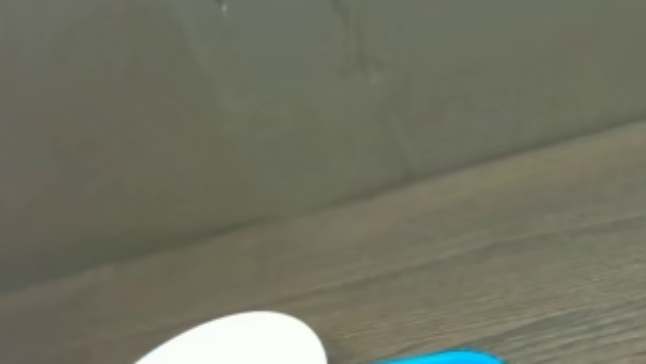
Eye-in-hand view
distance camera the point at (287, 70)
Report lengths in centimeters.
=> 63.1
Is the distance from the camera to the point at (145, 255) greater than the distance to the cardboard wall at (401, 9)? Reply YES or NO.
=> YES.
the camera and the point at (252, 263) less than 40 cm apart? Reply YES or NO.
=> NO.
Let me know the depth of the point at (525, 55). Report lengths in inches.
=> 22.1
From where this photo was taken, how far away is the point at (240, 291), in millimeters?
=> 602
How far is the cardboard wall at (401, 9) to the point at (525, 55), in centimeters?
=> 11.6
